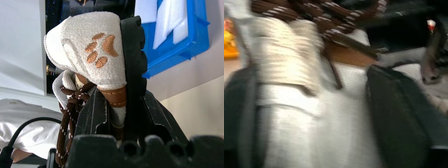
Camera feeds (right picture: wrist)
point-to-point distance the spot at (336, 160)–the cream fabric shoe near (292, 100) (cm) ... 2.3
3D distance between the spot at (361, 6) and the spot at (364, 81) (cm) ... 3.0
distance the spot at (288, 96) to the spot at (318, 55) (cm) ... 2.5
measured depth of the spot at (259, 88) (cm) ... 8.8
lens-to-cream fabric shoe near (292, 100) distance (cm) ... 8.7
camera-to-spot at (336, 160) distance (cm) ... 8.8
